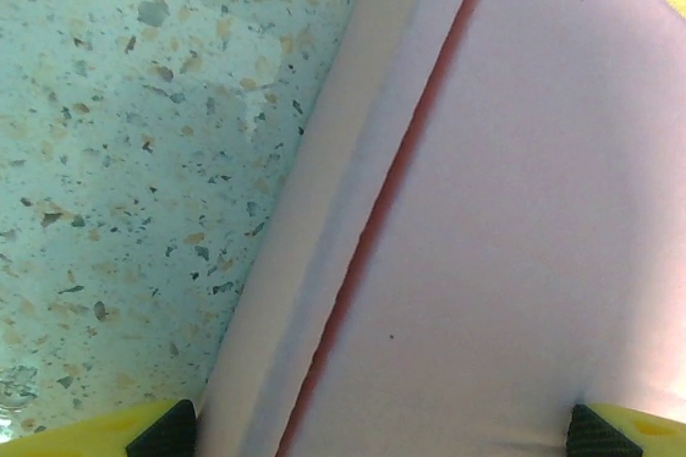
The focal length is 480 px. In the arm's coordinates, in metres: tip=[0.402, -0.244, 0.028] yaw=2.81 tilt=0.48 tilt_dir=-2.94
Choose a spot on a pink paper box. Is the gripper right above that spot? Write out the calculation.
Pink paper box: pixel (516, 233)
Where the gripper would land: (380, 425)
Gap right in the picture ≈ 0.016 m
Gap up in the picture ≈ 0.039 m
Picture right, in the arm's axes = (cos(yaw), sin(yaw)) = (cos(2.81), sin(2.81)) = (-0.946, 0.326)
Picture up, in the arm's axes = (-sin(yaw), cos(yaw)) = (-0.326, -0.946)
Move = gap right × picture right + gap up × picture up = 0.016 × (-0.946, 0.326) + 0.039 × (-0.326, -0.946) = (-0.028, -0.032) m
Goal = tip + move = (0.402, -0.244) + (-0.028, -0.032) = (0.374, -0.276) m
Length of the move = √((-0.028)² + (-0.032)²) = 0.043 m
Lined up (within 0.02 m)? 0.043 ≥ 0.02, so no
